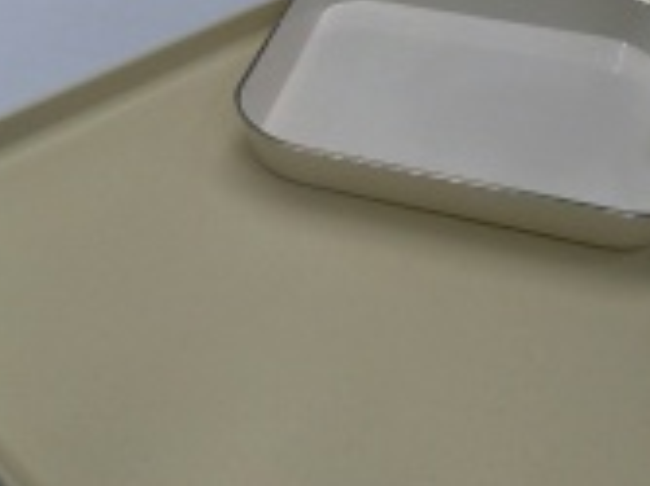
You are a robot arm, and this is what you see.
Give me the depth of the dish located at (x=476, y=83).
[1] 47.9 centimetres [2] 33.5 centimetres [3] 23.5 centimetres [4] 68.4 centimetres
Answer: [2] 33.5 centimetres
For this image, determine the depth of the beige tray located at (x=196, y=452).
[1] 10.6 centimetres [2] 36.9 centimetres [3] 19.8 centimetres
Answer: [3] 19.8 centimetres
what depth is the spot at (x=317, y=285) at
[1] 24.5 centimetres [2] 43.4 centimetres
Answer: [1] 24.5 centimetres
